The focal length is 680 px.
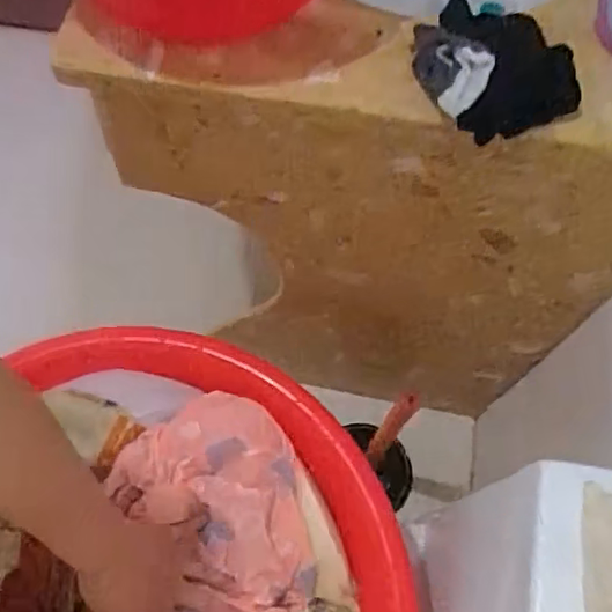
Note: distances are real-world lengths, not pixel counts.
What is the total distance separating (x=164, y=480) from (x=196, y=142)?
323mm

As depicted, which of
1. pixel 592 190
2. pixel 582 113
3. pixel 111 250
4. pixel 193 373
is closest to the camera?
pixel 582 113

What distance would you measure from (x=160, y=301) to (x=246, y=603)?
420mm

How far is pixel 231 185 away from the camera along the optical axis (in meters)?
0.722

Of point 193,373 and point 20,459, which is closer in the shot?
point 20,459

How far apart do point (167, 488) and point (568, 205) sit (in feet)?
1.483

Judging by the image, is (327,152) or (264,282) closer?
(327,152)

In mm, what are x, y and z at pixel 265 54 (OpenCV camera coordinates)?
(-38, -220, 584)

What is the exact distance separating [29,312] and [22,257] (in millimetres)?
99

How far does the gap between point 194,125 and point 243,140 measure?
4.9cm

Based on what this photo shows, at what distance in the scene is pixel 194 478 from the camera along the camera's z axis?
2.087 ft

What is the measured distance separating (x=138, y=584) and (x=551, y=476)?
34.5cm

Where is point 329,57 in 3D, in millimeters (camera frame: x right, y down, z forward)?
(17, -217, 588)

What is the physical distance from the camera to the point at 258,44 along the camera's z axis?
0.583 meters

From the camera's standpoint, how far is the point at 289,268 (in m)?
0.844

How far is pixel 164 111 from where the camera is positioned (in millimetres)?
608

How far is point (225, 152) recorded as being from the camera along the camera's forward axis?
666 millimetres

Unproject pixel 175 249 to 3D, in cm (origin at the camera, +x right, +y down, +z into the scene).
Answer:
(-16.7, -7.2, 83.1)

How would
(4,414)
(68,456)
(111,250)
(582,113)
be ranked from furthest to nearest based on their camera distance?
(111,250) → (582,113) → (68,456) → (4,414)

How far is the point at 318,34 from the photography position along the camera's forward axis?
57.3 centimetres

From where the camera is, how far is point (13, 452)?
0.423m

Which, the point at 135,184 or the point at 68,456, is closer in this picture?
the point at 68,456

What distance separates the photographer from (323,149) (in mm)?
640
